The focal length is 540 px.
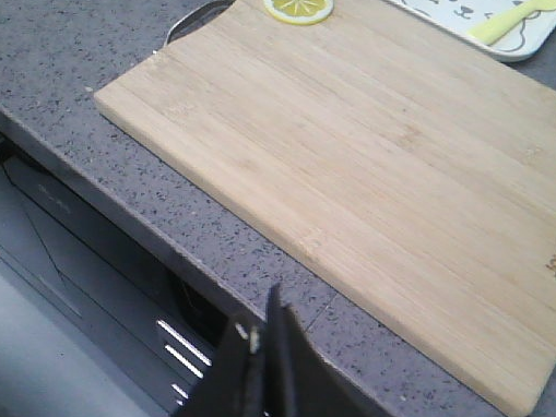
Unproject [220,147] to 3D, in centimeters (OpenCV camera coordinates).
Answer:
(-3.9, -4.0, 35.6)

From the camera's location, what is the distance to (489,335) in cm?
30.2

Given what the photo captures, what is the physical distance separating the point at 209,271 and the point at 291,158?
0.09m

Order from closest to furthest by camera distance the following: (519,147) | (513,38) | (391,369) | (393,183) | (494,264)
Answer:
(391,369)
(494,264)
(393,183)
(519,147)
(513,38)

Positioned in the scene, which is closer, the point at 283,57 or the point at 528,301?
the point at 528,301

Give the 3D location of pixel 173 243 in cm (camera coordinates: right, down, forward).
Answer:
(-6.5, 2.2, 33.1)

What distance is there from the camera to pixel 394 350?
0.31m

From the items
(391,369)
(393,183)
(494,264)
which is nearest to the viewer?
(391,369)

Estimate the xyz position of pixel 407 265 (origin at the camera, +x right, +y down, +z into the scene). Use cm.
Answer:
(7.6, 3.4, 32.1)

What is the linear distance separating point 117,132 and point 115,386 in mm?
824

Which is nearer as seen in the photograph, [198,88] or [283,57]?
[198,88]

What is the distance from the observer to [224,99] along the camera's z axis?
0.38m

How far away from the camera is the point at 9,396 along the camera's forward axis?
1.03 meters

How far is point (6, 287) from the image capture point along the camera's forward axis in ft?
3.78

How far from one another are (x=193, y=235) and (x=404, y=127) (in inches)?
6.53

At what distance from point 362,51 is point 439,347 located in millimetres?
234

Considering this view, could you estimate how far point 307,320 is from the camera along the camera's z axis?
31.2cm

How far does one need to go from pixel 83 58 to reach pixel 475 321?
33.2cm

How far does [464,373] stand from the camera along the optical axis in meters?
0.29

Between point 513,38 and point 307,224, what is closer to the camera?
point 307,224

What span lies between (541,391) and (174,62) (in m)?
0.31

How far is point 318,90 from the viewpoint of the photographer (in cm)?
39.4

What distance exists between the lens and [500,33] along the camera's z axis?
464 mm
